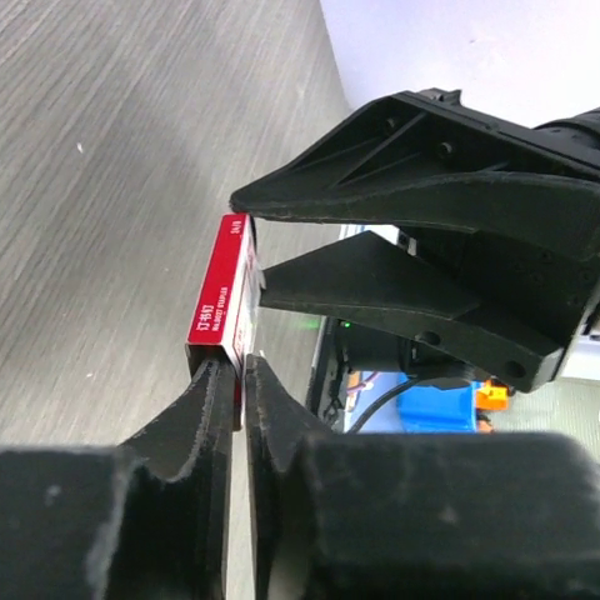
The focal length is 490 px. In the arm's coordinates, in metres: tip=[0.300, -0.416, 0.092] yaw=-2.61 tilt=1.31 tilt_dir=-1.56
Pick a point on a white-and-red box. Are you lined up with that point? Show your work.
White-and-red box: at (223, 325)
Where the gripper would land, going straight down: (58, 361)
Error right in the image: about -0.011 m (measured in the arm's xy plane; from this camera angle, the point appears right of the landing spot)
Error up in the image: about 0.010 m
Image right, in the arm's axes = (cos(yaw), sin(yaw)) = (cos(-2.61), sin(-2.61)) = (-0.862, -0.507)
Image up, in the arm's axes = (-sin(yaw), cos(yaw)) = (0.507, -0.862)
Move = error right * image right + error up * image up = -0.011 * (-0.862, -0.507) + 0.010 * (0.507, -0.862) = (0.015, -0.003) m
New position = tip + move = (0.300, -0.416) + (0.015, -0.003) = (0.315, -0.419) m
Length of the move = sqrt(0.015^2 + (-0.003)^2) = 0.015 m
Lined up (within 0.02 m)? 0.015 < 0.02, so yes
